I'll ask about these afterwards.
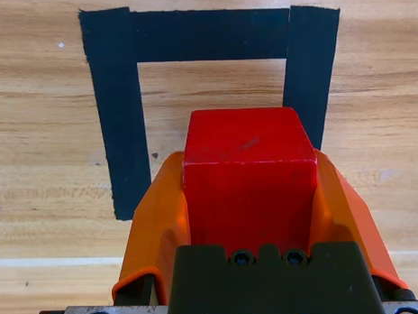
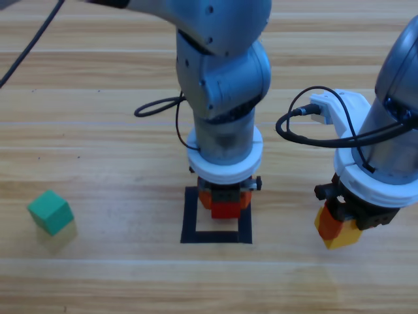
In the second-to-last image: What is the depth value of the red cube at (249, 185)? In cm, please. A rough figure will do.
11 centimeters.
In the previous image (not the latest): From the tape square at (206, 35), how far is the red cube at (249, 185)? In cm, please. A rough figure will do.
7 centimeters.
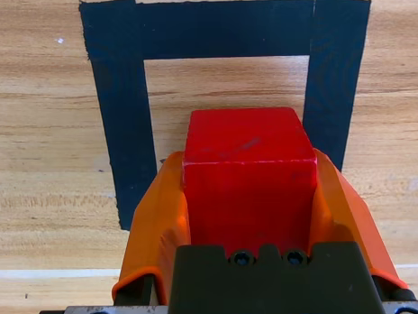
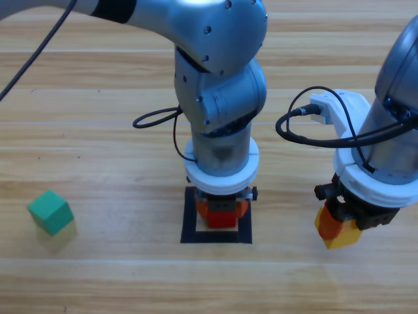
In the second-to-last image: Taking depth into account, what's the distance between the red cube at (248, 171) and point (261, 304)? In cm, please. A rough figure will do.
5 centimeters.
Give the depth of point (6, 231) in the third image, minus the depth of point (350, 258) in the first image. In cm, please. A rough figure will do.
10 centimeters.
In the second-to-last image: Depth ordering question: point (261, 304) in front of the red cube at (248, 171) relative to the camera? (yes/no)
Yes.
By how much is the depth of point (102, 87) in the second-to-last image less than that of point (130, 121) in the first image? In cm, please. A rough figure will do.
2 centimeters.
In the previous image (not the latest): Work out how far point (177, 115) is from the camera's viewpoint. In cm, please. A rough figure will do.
14 centimeters.
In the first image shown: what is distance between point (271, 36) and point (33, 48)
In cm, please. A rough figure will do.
10 centimeters.
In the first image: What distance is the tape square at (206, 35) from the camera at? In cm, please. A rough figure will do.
14 centimeters.
